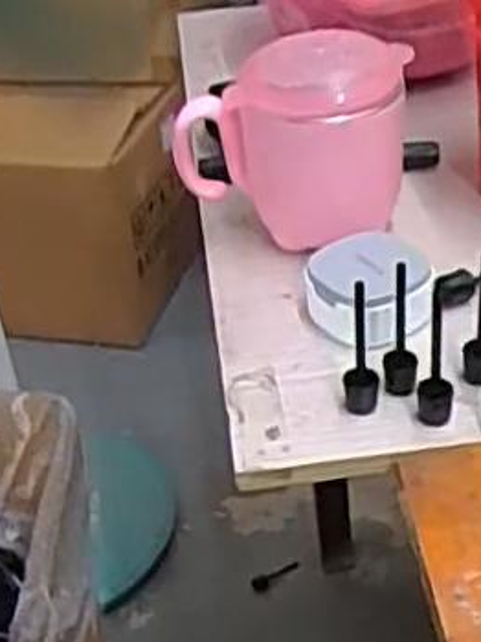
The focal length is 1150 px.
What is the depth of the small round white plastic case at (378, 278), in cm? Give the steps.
Endpoints: (303, 277), (434, 277)
Real size ~ 6.1 cm
Size in pixels = 434 - 303 = 131 px
Distance = focal length * real size / size in pixels = 1150 * 6.1 / 131 = 53.5 cm
